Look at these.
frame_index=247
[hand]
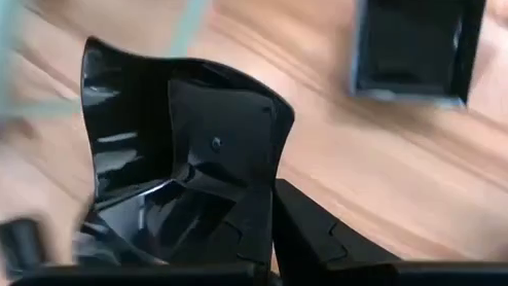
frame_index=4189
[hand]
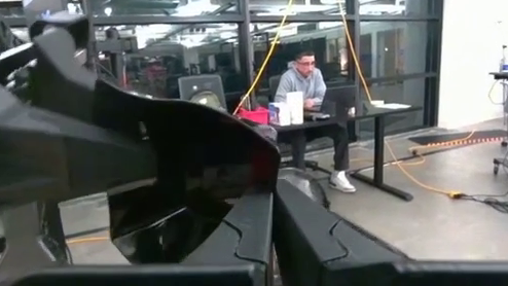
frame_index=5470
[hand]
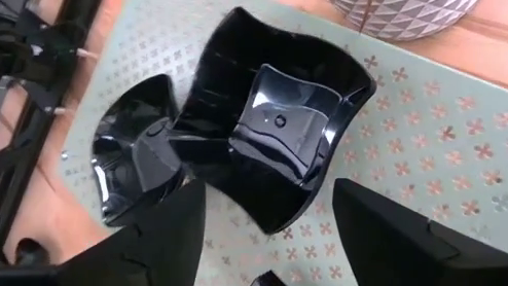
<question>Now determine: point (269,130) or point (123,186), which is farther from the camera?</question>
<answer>point (123,186)</answer>
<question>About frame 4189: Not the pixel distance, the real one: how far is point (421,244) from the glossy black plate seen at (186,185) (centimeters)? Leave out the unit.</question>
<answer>247.3</answer>
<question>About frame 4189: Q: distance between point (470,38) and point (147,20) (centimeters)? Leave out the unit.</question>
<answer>432.2</answer>
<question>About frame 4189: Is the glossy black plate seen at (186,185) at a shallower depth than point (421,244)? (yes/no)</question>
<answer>yes</answer>
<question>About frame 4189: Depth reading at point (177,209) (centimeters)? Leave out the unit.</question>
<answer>13.7</answer>
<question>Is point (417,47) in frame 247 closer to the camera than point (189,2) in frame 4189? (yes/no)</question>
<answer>yes</answer>
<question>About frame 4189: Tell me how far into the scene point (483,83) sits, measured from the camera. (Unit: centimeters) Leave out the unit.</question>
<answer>475.7</answer>
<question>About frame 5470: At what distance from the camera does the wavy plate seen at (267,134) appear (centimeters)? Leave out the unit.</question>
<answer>18.4</answer>
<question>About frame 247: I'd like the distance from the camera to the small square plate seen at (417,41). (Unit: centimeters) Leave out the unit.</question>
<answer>18.8</answer>
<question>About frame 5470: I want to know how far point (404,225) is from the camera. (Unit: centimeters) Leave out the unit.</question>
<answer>7.4</answer>
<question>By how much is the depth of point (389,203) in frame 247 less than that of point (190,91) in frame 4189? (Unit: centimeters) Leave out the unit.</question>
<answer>319.2</answer>
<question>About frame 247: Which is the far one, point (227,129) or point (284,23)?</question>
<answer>point (284,23)</answer>
